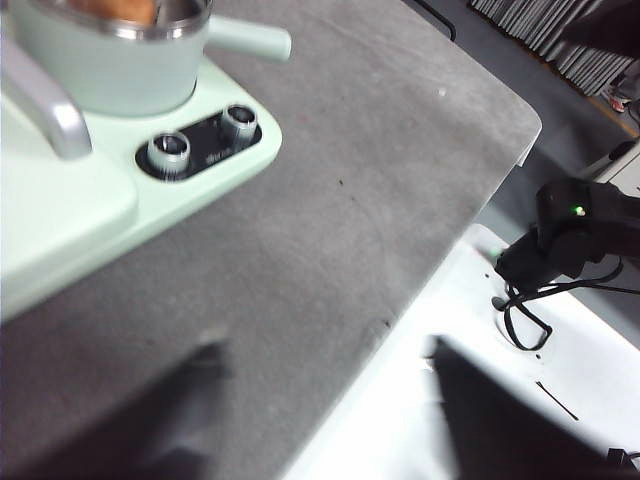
Given the desk near x=360, y=199 and the spot at x=263, y=317, return the one farther from the camera.
The desk near x=360, y=199
Given the spot at x=508, y=91 and the spot at x=269, y=189, return the one farther from the camera.
The spot at x=508, y=91
Given the spot at x=383, y=198 and the spot at x=591, y=223, return the one farther from the camera.
The spot at x=383, y=198
How far into the scene is the spot at x=260, y=239, counting from the camera? Report lengths in m.
Roughly 0.454m
